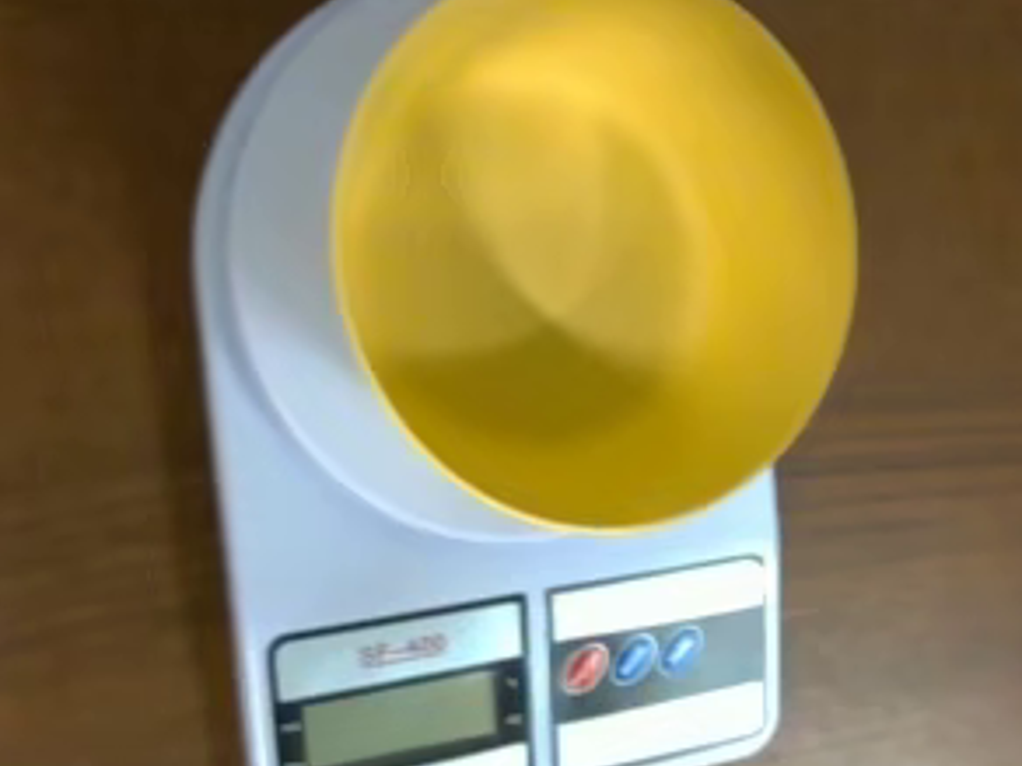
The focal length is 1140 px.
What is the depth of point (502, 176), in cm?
27.3
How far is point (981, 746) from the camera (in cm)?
38.0
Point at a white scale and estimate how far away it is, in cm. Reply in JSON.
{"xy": [495, 669], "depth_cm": 29.9}
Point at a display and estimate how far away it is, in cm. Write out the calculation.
Pixel: (425, 715)
Opposite edges: (306, 741), (494, 701)
Apparent size = √((494 - 306)² + (741 - 701)²) = 192 px
Real size ≈ 5.0 cm
Distance = focal length · real size / apparent size = 1140 · 5.0 / 192 = 29.7 cm
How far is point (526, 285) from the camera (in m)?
0.276
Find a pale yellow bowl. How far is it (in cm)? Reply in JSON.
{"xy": [596, 211], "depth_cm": 28.1}
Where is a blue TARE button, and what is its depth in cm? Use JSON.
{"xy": [635, 662], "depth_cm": 31.4}
